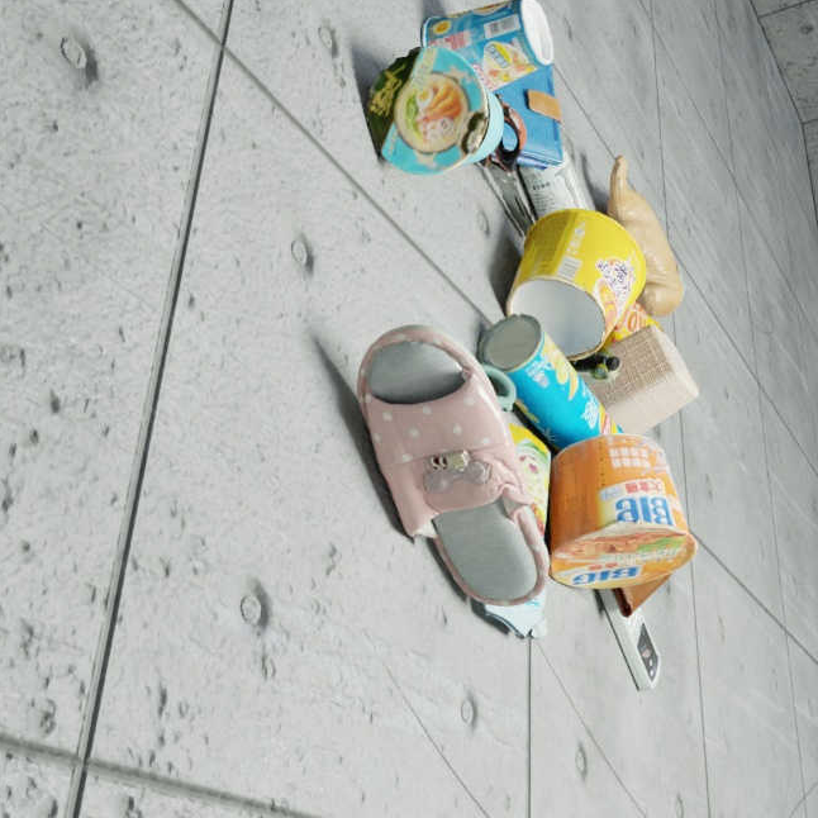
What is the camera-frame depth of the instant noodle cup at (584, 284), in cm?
121.9
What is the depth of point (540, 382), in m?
1.144
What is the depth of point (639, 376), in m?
1.290
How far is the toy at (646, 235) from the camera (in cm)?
157.5
